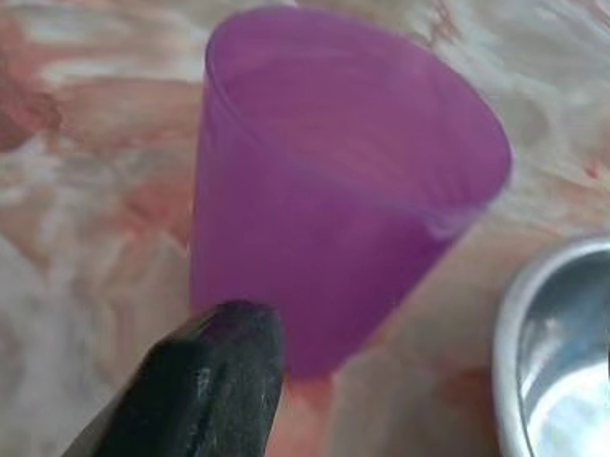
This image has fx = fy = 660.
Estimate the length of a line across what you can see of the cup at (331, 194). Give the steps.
True size ≈ 6.1 cm
Opposite edges: (204, 108), (433, 263)
Size in pixels = √((433 − 204)² + (263 − 108)²) = 277 px
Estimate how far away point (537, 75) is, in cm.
41.8
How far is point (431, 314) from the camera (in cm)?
22.9
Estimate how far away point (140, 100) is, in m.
0.246
